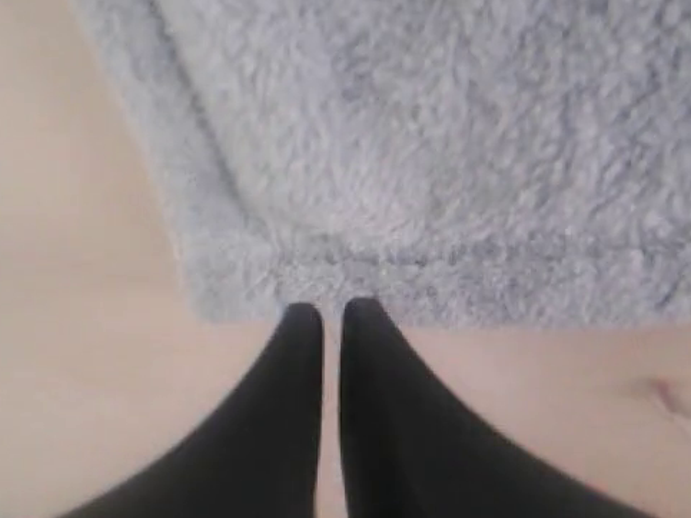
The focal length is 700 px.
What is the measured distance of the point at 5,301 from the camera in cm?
18.7

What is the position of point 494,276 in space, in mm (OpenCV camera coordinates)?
(28, 3, 132)

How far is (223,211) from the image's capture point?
0.458 feet

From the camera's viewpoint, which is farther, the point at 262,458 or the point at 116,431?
the point at 116,431

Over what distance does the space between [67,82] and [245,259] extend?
4.9 cm

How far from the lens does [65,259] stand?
0.170 meters

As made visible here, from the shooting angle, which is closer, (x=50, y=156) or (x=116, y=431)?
(x=50, y=156)

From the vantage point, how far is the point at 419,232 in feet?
0.427

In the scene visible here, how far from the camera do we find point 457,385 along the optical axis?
0.527ft

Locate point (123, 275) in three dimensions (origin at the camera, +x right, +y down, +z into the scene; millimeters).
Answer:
(-53, 4, 167)

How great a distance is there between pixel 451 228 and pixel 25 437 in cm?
17.1

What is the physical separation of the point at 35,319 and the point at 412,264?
0.110 metres

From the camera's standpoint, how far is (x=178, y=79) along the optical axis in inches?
4.91

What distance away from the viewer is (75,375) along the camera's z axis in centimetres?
20.1

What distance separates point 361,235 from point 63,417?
13.1 cm

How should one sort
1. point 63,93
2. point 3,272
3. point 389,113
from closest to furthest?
point 389,113
point 63,93
point 3,272

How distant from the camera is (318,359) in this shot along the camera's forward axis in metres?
0.096
